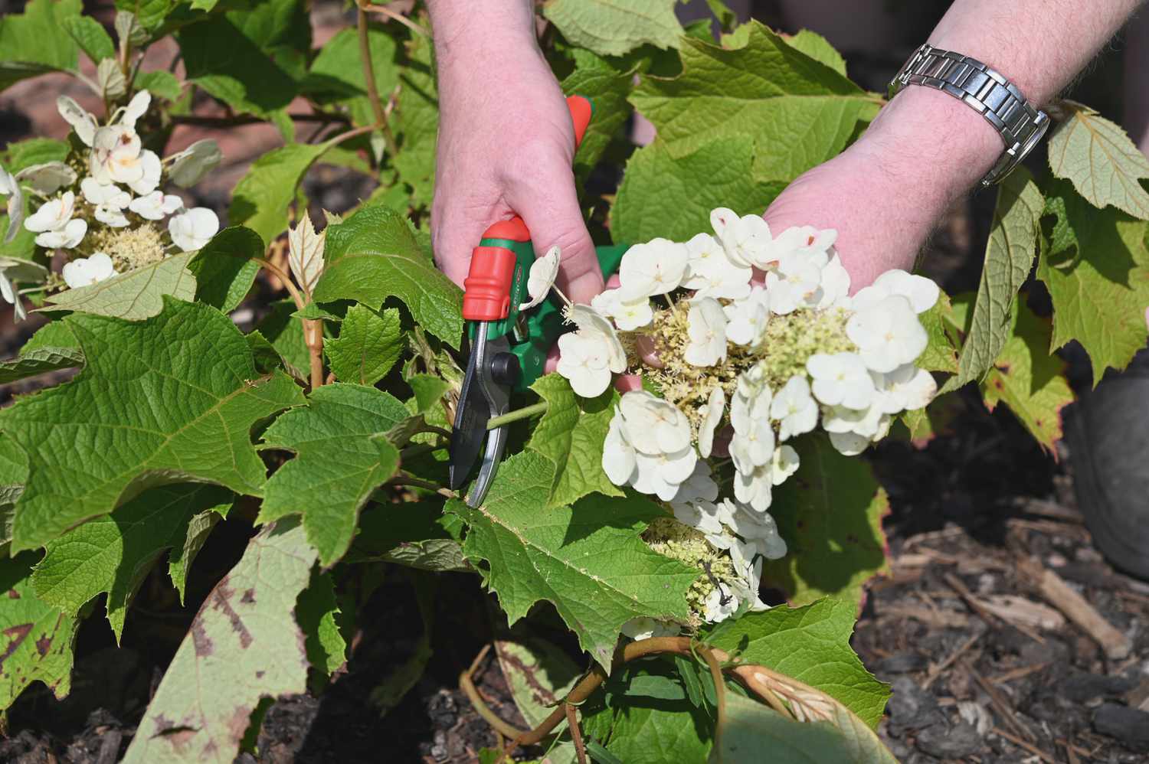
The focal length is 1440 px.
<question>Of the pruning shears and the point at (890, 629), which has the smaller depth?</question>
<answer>the pruning shears</answer>
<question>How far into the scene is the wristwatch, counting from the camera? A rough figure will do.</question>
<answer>about 669 mm</answer>
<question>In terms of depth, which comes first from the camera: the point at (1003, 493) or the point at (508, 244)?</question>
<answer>the point at (508, 244)</answer>
